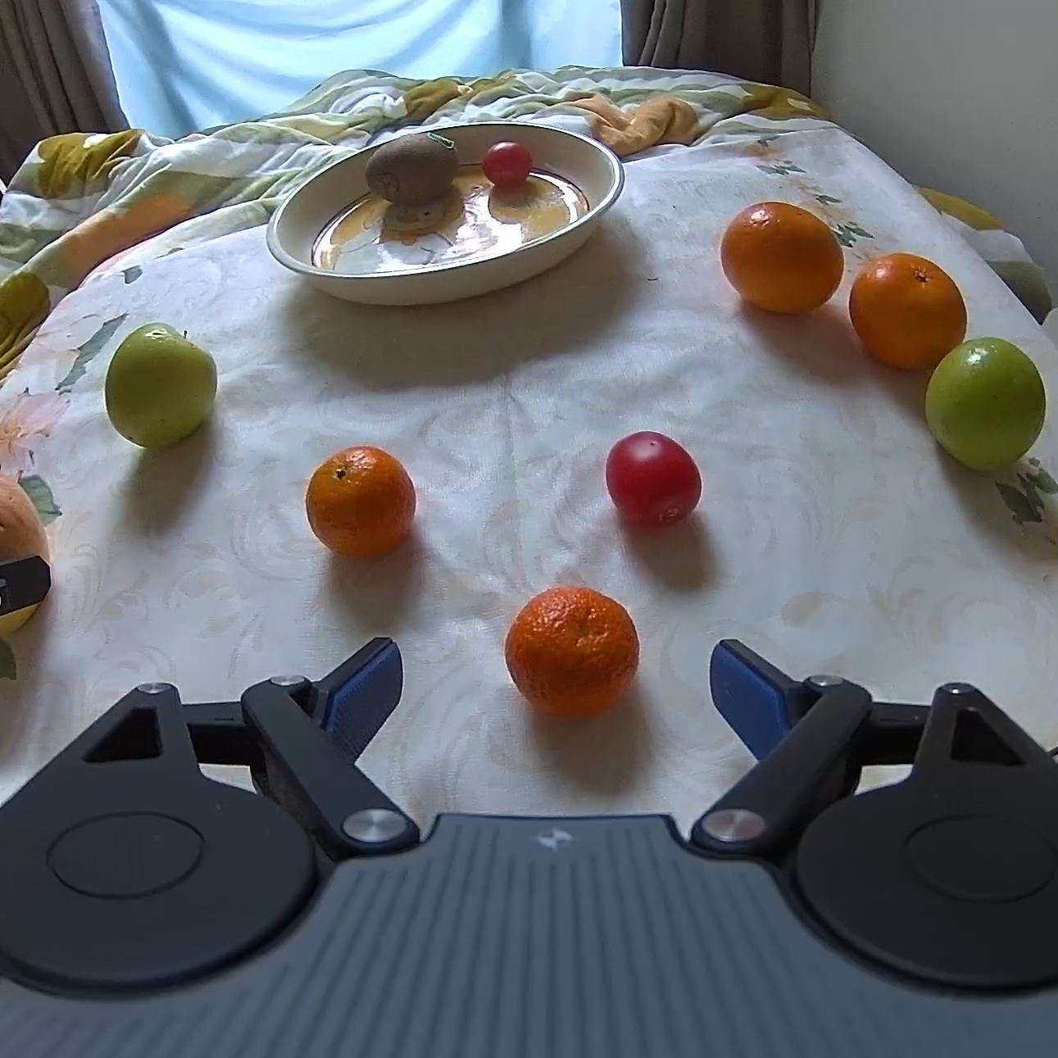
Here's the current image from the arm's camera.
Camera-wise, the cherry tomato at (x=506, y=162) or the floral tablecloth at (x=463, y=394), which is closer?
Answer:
The floral tablecloth
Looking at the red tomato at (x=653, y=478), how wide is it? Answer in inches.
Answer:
~1.1in
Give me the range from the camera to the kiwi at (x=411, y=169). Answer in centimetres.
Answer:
~30.9cm
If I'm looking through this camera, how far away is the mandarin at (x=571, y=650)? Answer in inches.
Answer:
~5.1in
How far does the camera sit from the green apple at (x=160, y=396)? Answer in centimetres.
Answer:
~21.4cm
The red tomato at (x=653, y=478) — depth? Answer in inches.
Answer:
~7.4in
